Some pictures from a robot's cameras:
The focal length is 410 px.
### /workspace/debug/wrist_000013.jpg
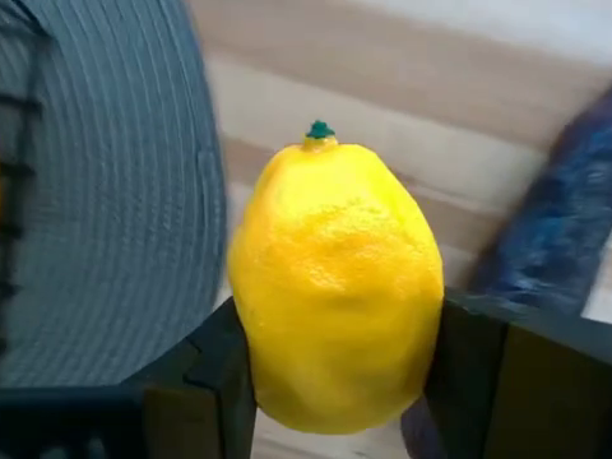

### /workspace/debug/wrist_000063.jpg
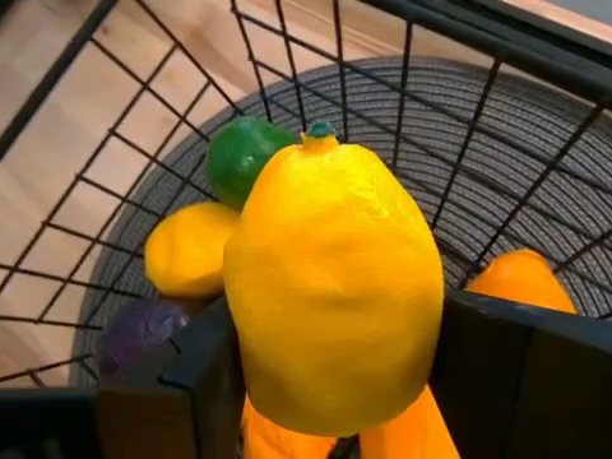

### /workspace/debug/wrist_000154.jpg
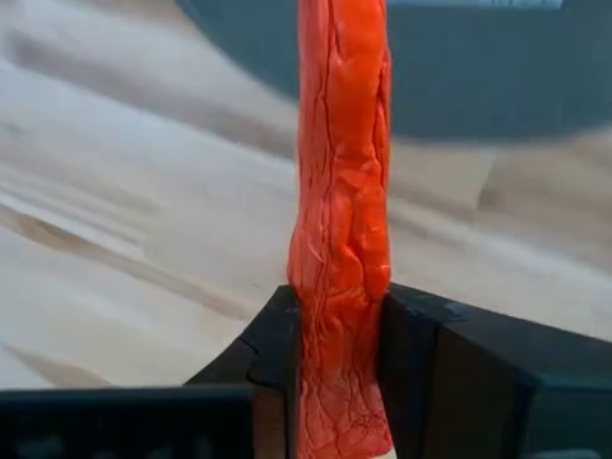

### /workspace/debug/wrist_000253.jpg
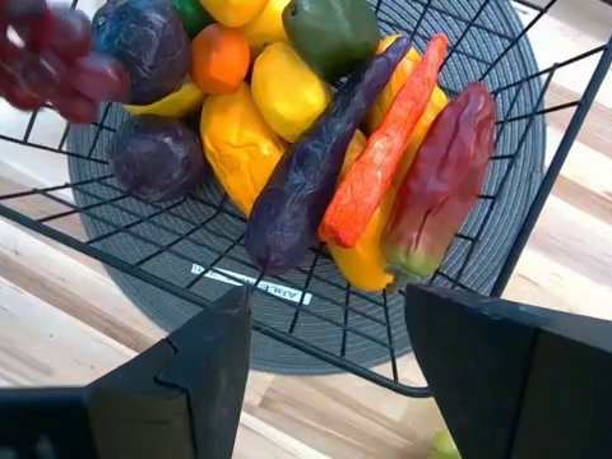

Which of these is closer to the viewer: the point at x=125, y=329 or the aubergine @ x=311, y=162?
aubergine @ x=311, y=162
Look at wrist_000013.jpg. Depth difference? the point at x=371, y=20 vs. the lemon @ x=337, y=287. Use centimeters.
8.4
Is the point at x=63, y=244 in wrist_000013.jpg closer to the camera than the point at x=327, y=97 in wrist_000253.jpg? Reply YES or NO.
YES.
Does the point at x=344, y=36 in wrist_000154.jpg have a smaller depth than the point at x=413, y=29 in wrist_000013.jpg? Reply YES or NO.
YES.
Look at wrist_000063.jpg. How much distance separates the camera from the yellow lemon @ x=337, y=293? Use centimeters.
7.8
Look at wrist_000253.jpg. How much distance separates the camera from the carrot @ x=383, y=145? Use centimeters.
24.7
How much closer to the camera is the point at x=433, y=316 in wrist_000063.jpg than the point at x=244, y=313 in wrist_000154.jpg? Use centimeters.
16.0
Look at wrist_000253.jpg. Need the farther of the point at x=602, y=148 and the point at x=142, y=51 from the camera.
point at x=602, y=148
